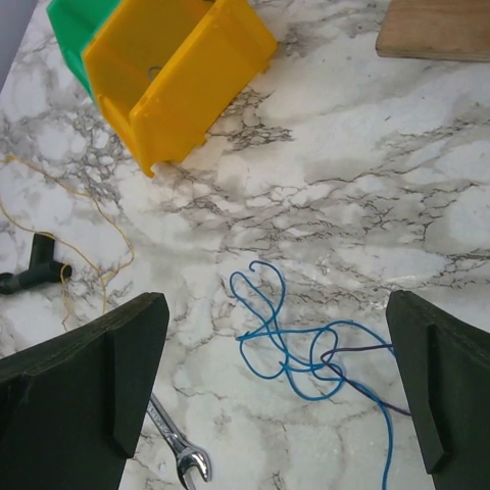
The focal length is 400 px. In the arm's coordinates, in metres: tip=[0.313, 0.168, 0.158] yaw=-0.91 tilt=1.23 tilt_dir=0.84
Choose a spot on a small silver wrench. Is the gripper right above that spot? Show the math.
Small silver wrench: at (189, 456)
Where the gripper would land: (378, 334)
Offset right in the image ≈ -0.153 m
Offset up in the image ≈ -0.085 m
Image right, in the arm's axes = (cos(yaw), sin(yaw)) = (cos(-0.91), sin(-0.91)) = (0.614, -0.790)
Image up, in the arm's axes = (-sin(yaw), cos(yaw)) = (0.790, 0.614)
Move = offset right · image right + offset up · image up = -0.153 · (0.614, -0.790) + (-0.085) · (0.790, 0.614) = (-0.161, 0.069) m
Goal = tip + move = (0.313, 0.168) + (-0.161, 0.069) = (0.152, 0.237) m
Distance to move = √((-0.161)² + 0.069²) = 0.175 m
Lined up (within 0.02 m)? 0.175 ≥ 0.02, so no
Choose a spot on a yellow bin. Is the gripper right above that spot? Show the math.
Yellow bin: at (150, 61)
Where the gripper would land: (378, 334)
Offset right in the image ≈ -0.203 m
Offset up in the image ≈ 0.280 m
Image right, in the arm's axes = (cos(yaw), sin(yaw)) = (cos(-0.91), sin(-0.91)) = (0.614, -0.790)
Image up, in the arm's axes = (-sin(yaw), cos(yaw)) = (0.790, 0.614)
Move = offset right · image right + offset up · image up = -0.203 · (0.614, -0.790) + 0.280 · (0.790, 0.614) = (0.097, 0.332) m
Goal = tip + move = (0.313, 0.168) + (0.097, 0.332) = (0.410, 0.500) m
Distance to move = √(0.097² + 0.332²) = 0.346 m
Lined up (within 0.02 m)? 0.346 ≥ 0.02, so no
